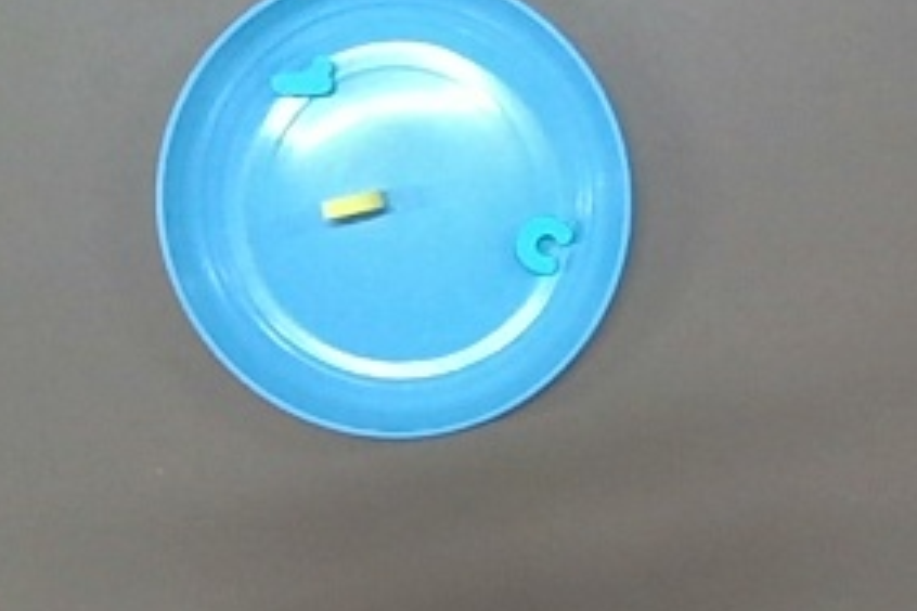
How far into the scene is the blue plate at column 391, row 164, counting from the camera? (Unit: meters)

0.540 m.

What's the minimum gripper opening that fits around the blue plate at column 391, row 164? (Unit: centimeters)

19.7 cm.

